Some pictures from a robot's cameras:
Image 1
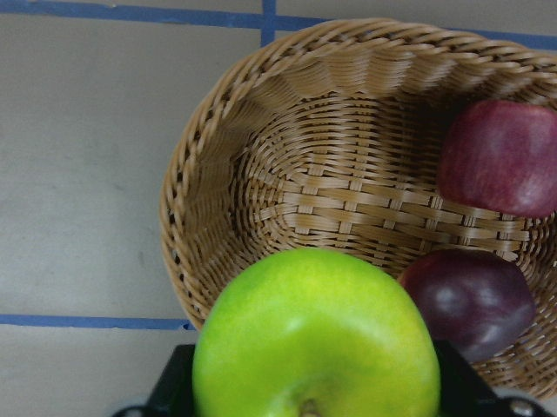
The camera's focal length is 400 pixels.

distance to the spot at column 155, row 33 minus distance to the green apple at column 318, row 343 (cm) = 15.6
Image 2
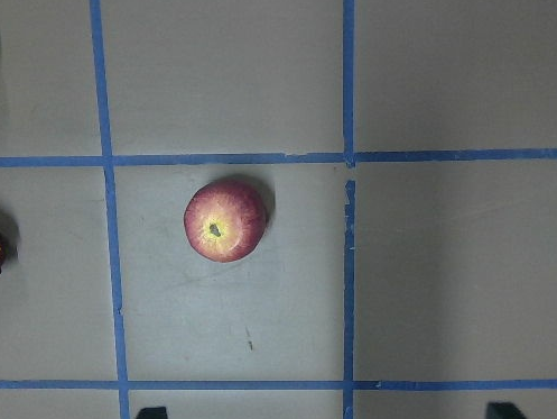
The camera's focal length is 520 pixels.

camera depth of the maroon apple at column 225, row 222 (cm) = 46.1
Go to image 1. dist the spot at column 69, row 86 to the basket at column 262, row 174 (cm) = 15.1
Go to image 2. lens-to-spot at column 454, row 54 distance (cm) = 49.2
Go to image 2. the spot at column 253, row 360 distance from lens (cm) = 54.4
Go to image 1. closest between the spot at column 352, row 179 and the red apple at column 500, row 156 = red apple at column 500, row 156
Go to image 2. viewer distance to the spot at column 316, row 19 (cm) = 49.4
